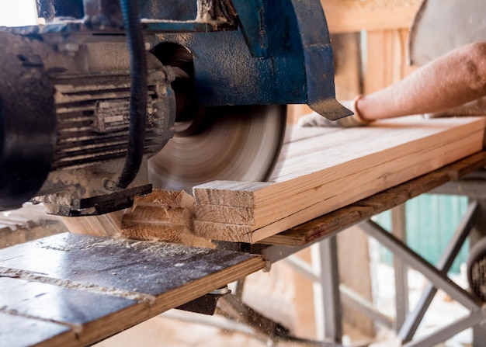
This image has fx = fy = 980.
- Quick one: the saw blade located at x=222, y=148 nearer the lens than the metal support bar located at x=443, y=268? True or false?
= true
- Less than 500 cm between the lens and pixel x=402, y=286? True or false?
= true
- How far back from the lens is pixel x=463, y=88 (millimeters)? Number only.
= 2408
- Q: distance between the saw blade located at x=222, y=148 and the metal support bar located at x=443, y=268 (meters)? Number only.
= 1.266
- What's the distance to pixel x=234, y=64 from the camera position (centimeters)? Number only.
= 194.3
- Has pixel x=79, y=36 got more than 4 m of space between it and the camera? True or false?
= false
